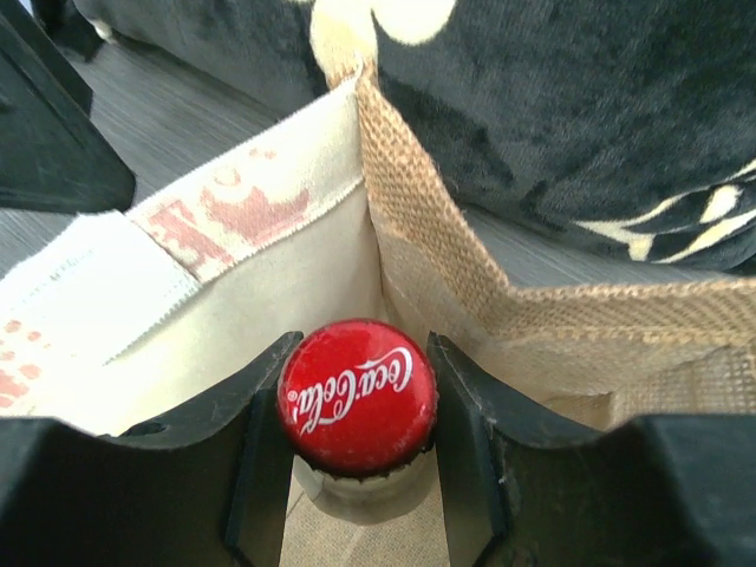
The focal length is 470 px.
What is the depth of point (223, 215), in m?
0.121
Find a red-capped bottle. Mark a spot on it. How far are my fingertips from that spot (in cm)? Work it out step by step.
Where the fingertips would meet: pixel (364, 344), depth ≈ 14.9 cm
Red-capped bottle: pixel (360, 467), depth ≈ 9.4 cm
Forward = object depth − fingertip depth = 9.4 − 14.9 = -5.5 cm
Right of the fingertips ≈ 0.0 cm
Down from the fingertips ≈ 1.8 cm
Distance = √(forward² + right² + down²) = √((-5.5)² + 0.0² + 1.8²) = 5.8 cm
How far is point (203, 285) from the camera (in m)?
0.130
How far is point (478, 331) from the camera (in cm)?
12.1
